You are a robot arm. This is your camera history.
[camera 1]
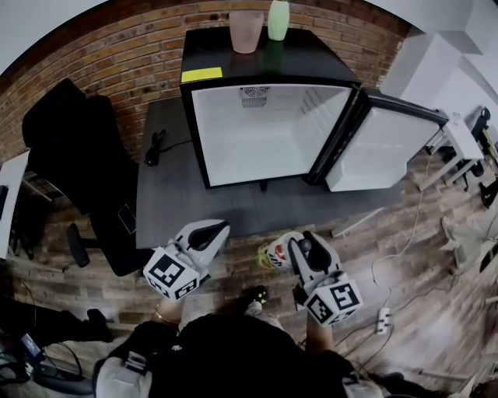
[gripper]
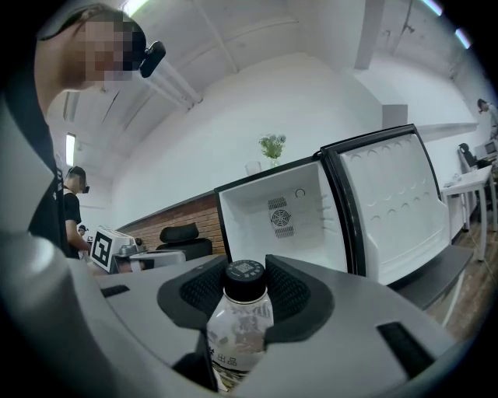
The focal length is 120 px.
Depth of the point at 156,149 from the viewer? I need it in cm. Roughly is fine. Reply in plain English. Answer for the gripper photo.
Somewhere near 157 cm.
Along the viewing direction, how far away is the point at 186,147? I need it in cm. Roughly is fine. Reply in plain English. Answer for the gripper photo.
I'd estimate 129 cm.
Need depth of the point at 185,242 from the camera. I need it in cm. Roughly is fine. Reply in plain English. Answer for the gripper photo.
It's about 95 cm away.
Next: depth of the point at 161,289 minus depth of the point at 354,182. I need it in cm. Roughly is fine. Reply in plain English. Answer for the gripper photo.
Just about -21 cm.
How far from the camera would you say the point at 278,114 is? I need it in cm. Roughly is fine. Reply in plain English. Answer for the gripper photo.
That's 97 cm.
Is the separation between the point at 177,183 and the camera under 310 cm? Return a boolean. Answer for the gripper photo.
true
